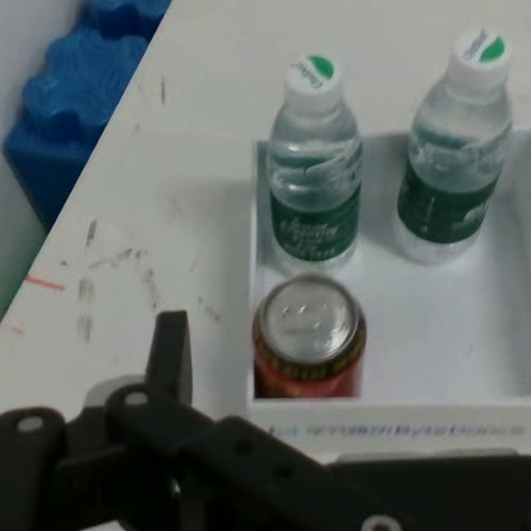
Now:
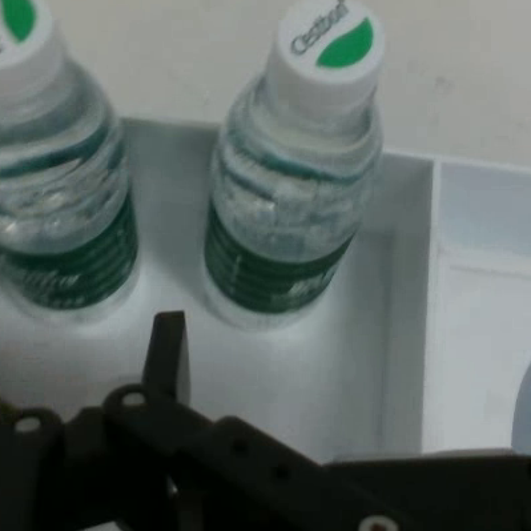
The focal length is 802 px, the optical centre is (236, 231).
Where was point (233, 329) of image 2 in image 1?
[422, 267]
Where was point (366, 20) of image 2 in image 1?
[498, 37]
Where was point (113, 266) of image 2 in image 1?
[352, 224]
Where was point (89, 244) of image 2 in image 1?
[346, 202]
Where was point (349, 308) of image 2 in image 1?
[495, 243]
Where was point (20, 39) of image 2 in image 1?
[327, 78]
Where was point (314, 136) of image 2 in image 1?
[477, 105]
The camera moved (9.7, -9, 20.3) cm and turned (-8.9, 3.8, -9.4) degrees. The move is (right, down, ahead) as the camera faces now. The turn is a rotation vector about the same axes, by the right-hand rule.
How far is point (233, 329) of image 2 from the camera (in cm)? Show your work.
Match in image 1: (422, 267)
Lens distortion: small
With the camera's turn undone = (422, 267) rotated by (8.9, -3.8, 9.4) degrees = (369, 168)
Disparity in y = 168 − 329 = -161 px
Pixels from centre = 168 − 231 = -63 px
Depth = (focal length × move down − pixels from centre × move ahead) / disparity = (802 × (-9) − (-63) × 20.3) / (-161) = (-7218 − (-1278.9)) / (-161) = -5939.1 / (-161) = 36.9 cm
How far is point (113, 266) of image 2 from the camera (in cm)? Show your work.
Match in image 1: (352, 224)
Lens distortion: small
With the camera's turn undone = (352, 224) rotated by (8.9, -3.8, 9.4) degrees = (309, 114)
Disparity in x = 309 − 113 = 196 px
Pixels from centre = 309 − 236 = 73 px
Depth = (focal length × move right − pixels from centre × move ahead) / disparity = (802 × 9.7 − 73 × 20.3) / 196 = (7779.4 − 1481.9) / 196 = 6297.5 / 196 = 32.1 cm
